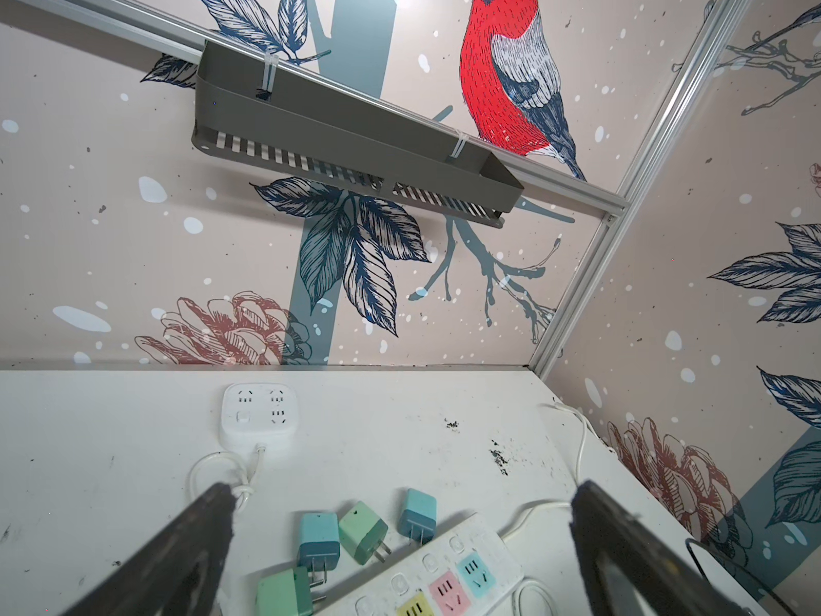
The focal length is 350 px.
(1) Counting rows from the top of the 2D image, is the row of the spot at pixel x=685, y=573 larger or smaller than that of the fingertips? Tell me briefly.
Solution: The row number is larger for the spot at pixel x=685, y=573.
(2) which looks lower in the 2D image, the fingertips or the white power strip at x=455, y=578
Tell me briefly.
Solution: In the 2D image, the white power strip at x=455, y=578 appears lower than the fingertips.
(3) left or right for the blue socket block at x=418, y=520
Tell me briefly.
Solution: My answer: right.
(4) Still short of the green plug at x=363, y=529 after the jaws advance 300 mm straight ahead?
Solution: no
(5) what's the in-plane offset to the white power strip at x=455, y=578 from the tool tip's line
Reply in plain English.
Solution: 61 mm to the right and 323 mm down, then it's aligned.
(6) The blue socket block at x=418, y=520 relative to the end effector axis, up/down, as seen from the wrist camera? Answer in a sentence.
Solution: Shift 318 mm down to line up.
